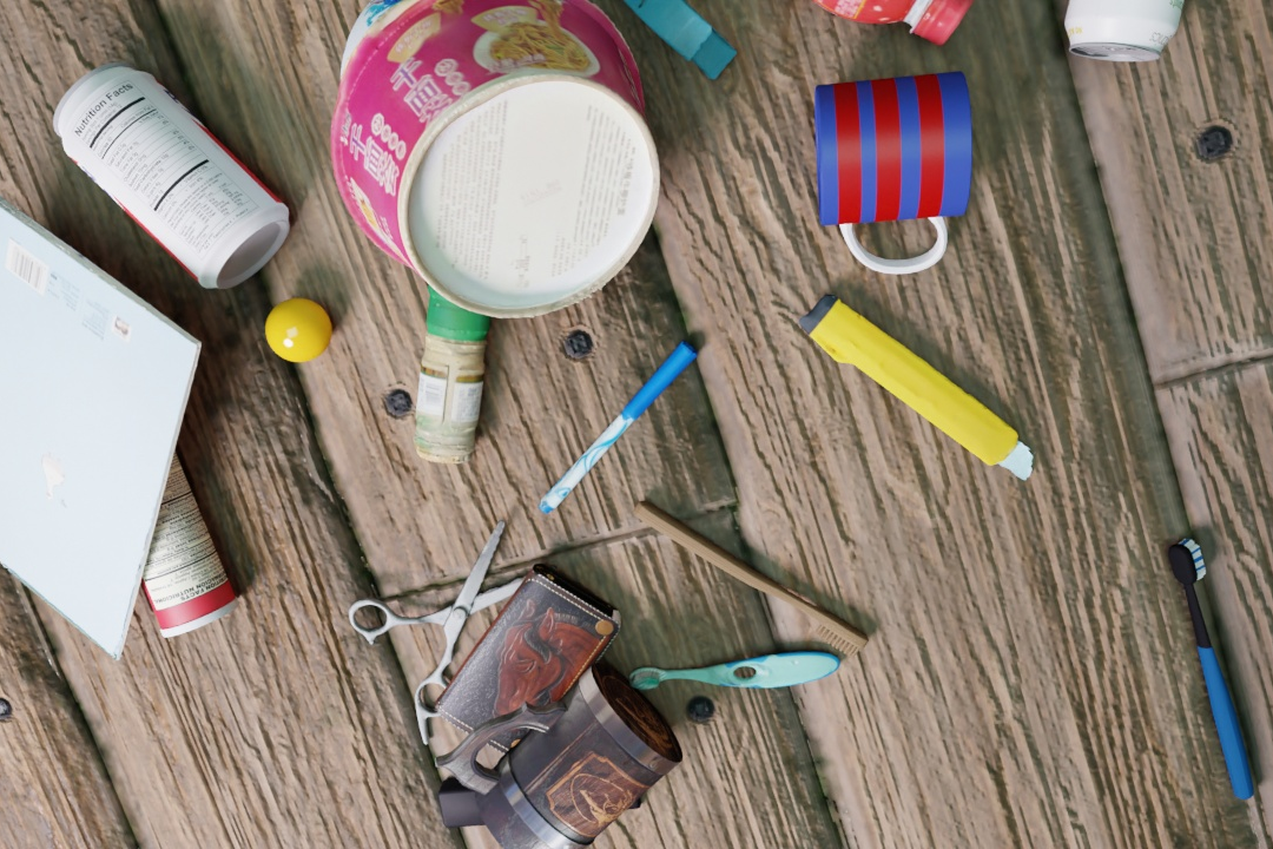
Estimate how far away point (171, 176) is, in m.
0.62
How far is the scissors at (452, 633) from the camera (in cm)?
71.6
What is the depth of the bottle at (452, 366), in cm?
66.7
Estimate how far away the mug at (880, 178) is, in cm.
59.6
